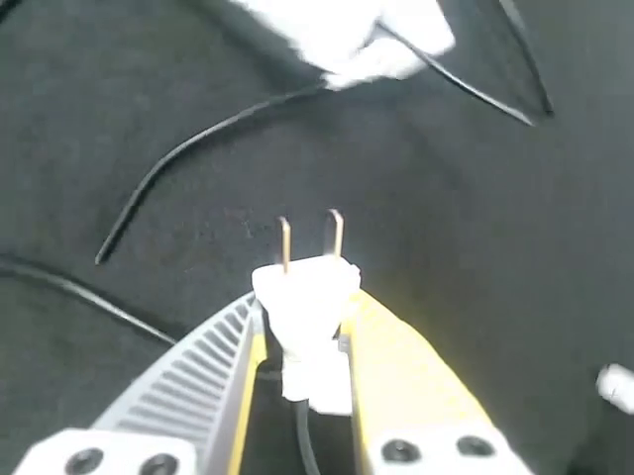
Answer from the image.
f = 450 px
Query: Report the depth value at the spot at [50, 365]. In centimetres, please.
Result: It's roughly 17 cm from the lens.
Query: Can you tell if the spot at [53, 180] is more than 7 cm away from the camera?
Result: Yep
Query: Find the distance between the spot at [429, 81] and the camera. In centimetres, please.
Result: Around 24 cm.
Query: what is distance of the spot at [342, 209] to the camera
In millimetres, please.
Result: Somewhere near 219 mm.
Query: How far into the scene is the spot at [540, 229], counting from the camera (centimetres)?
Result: Depth: 27 cm.
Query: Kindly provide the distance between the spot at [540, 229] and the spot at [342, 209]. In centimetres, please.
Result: It comes to 13 cm.
